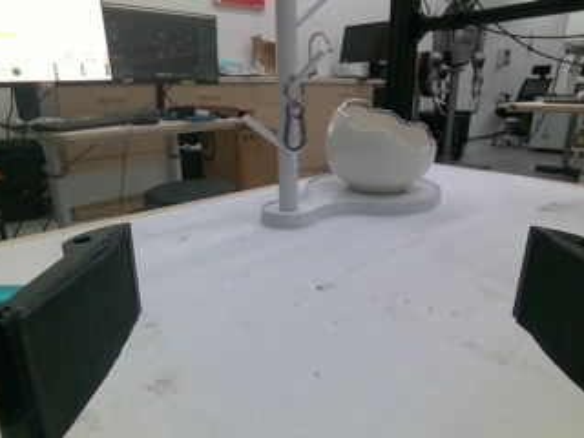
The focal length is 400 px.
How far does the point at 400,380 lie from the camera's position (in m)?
0.19

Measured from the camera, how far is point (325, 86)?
3769mm

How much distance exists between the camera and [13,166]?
2.02 m

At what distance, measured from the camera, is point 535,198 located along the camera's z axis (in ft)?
1.71

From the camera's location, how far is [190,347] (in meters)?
0.22

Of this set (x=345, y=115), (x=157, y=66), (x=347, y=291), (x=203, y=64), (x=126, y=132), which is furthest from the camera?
(x=203, y=64)

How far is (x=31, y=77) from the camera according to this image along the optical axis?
143.8 centimetres

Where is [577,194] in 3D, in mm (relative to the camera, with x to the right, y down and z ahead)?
(387, -33, 538)

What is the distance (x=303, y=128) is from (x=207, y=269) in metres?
0.17

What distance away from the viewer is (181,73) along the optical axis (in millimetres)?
1931

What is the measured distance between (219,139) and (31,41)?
3.788 feet

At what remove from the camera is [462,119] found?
4.24 meters

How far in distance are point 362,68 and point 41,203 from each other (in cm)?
353.2

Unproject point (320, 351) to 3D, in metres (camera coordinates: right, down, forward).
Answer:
(0.015, 0.071, 0.213)

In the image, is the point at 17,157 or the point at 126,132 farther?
the point at 17,157

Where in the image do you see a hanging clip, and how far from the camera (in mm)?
[296, 114], 383 mm

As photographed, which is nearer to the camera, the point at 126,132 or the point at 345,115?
the point at 345,115

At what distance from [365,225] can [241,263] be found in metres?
0.15
